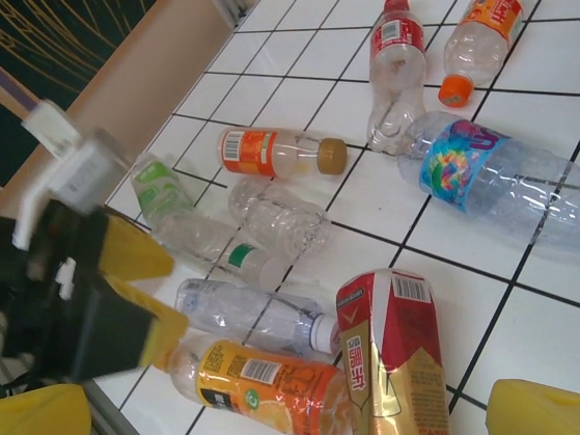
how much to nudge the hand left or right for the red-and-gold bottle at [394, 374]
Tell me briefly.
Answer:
7.5cm to the right.
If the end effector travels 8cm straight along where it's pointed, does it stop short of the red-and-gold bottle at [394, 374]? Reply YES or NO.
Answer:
YES.
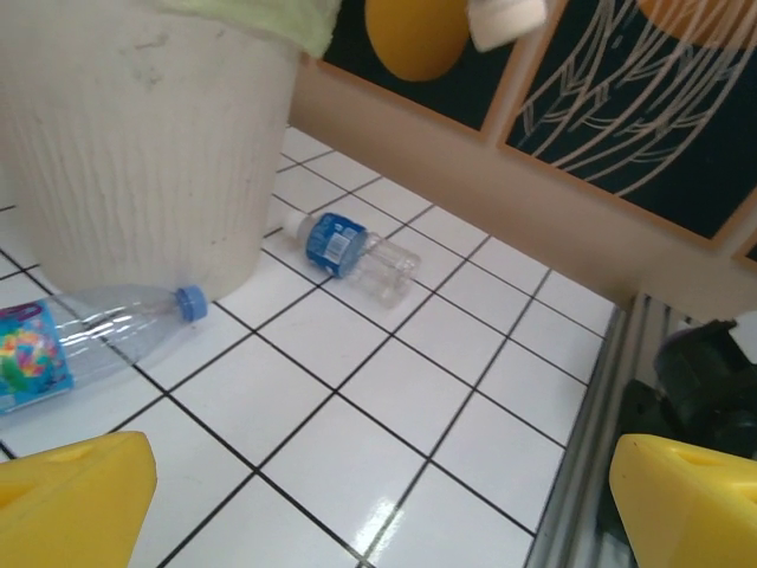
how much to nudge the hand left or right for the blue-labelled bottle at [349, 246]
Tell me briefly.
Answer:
3.2cm to the left.
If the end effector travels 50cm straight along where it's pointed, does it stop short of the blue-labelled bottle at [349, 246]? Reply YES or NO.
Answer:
NO.
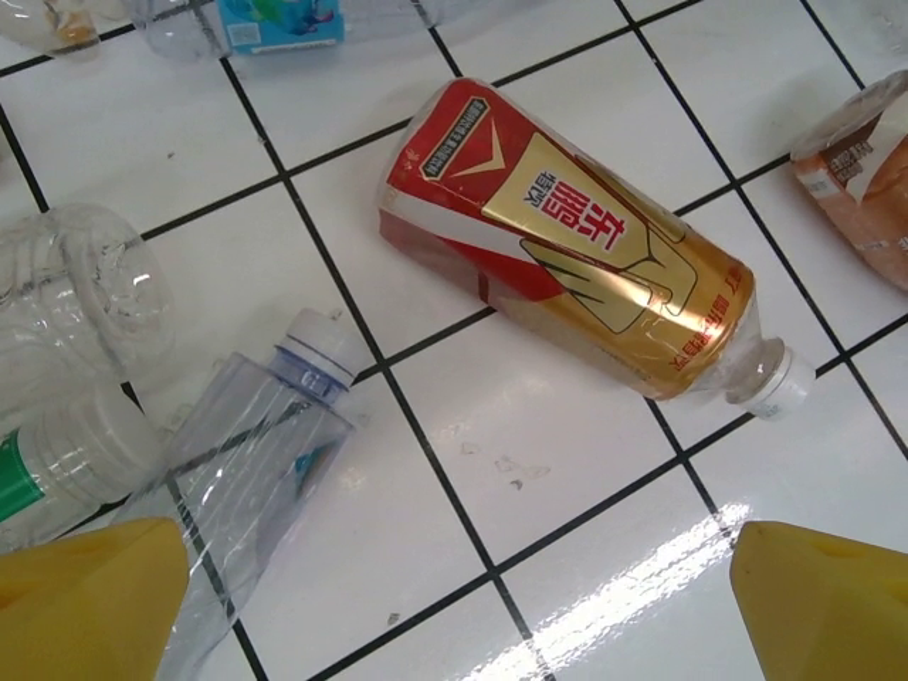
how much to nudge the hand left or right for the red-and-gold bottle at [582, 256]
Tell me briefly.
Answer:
4.4cm to the right.
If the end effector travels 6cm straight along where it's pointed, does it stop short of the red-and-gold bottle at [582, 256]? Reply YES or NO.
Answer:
YES.
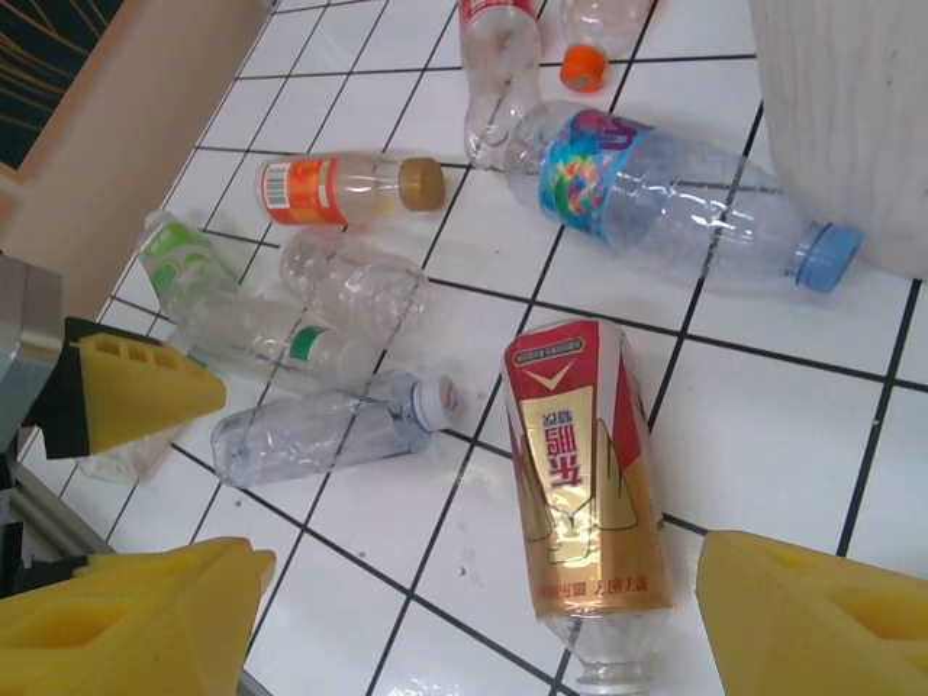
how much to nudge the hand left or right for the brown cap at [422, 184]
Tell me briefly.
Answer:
3.4cm to the left.
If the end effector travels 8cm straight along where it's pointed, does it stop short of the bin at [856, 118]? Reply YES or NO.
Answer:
YES.
